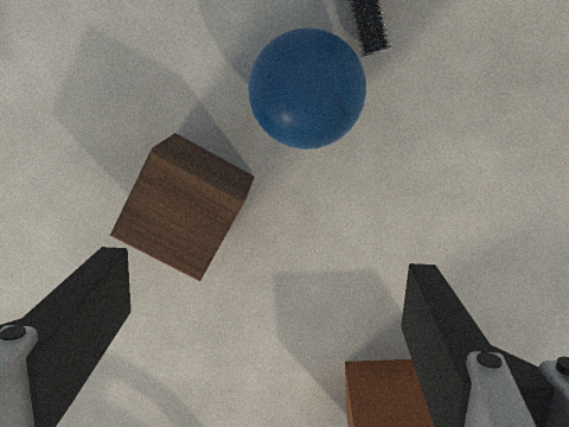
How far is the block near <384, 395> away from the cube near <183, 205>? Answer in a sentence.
In the real scene, the block near <384, 395> and the cube near <183, 205> are separated by 10.9 cm, point to point.
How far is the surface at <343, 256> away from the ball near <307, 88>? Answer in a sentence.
In the real scene, the surface at <343, 256> and the ball near <307, 88> are separated by 8.2 cm, point to point.
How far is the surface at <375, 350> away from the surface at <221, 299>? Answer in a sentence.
In the real scene, the surface at <375, 350> and the surface at <221, 299> are separated by 7.0 cm, point to point.
